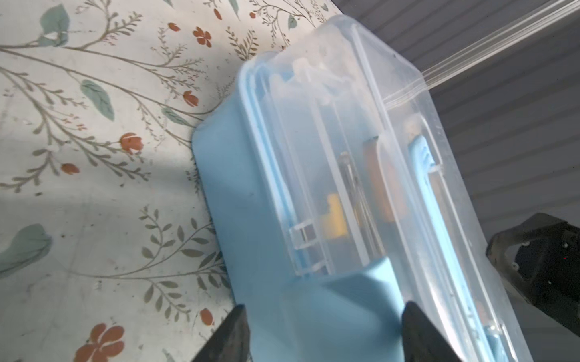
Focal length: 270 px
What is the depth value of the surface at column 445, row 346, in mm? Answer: 70 mm, roughly.
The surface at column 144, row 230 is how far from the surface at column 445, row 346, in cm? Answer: Close to 14.8 cm.
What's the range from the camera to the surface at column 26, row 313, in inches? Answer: 4.8 in or so.
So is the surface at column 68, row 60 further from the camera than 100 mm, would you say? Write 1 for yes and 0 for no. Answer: 1
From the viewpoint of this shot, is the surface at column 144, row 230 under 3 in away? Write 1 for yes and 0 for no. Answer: 0
